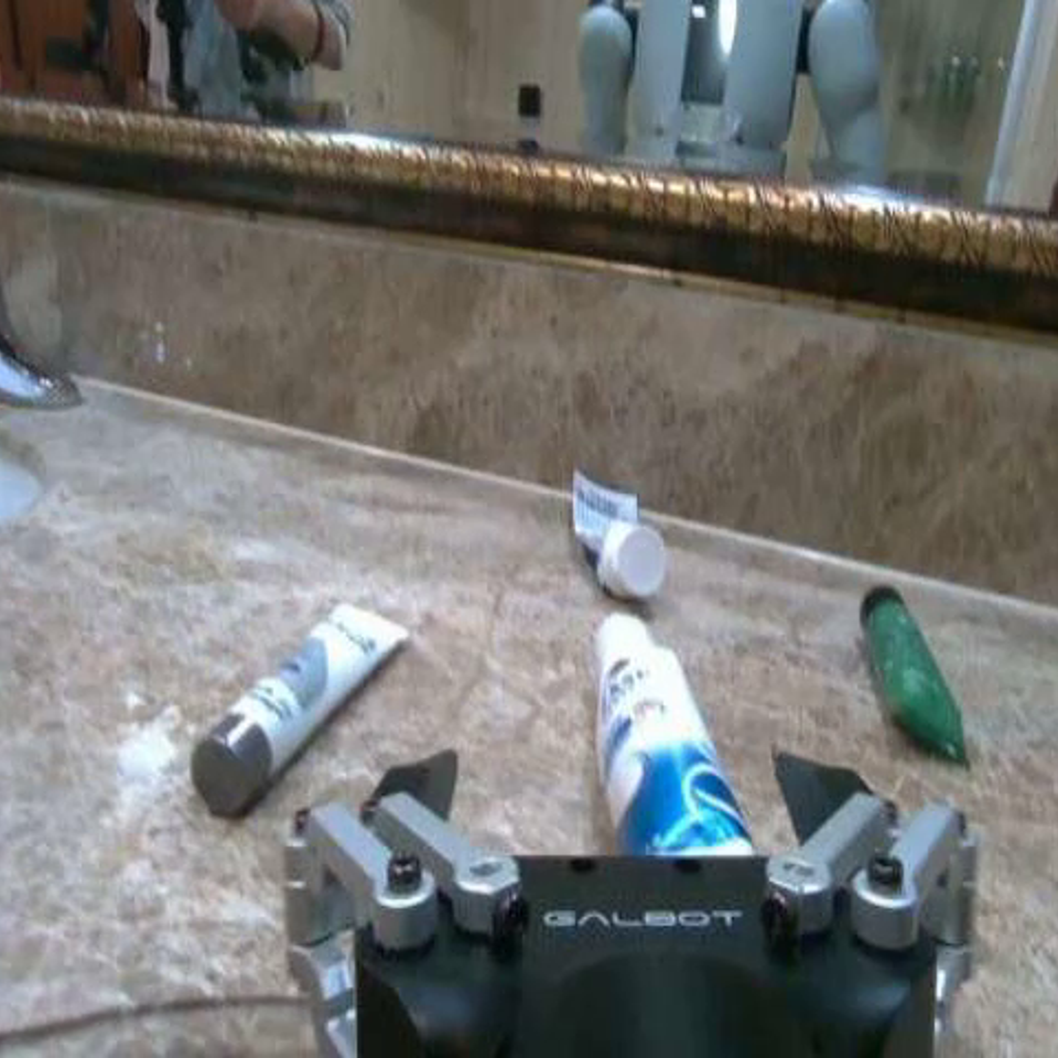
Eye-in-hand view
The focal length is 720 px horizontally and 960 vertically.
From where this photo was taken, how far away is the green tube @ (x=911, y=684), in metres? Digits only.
0.320

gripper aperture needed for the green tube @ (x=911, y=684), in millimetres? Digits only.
28

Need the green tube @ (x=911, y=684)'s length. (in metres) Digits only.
0.095

